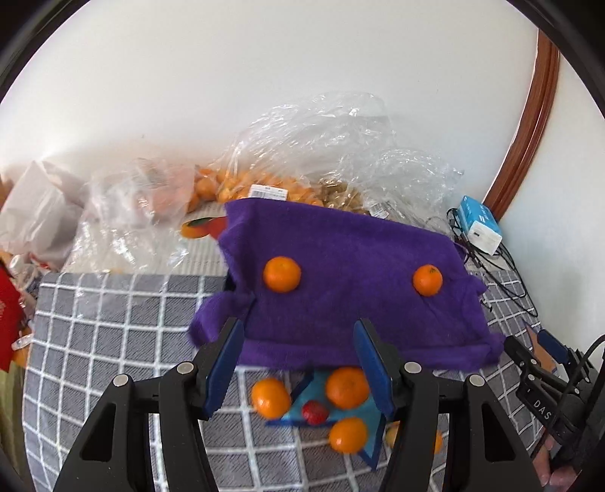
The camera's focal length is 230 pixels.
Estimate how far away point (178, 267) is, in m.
0.249
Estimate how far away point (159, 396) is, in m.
0.056
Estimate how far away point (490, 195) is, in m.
0.482
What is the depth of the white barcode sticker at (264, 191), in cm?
33.9
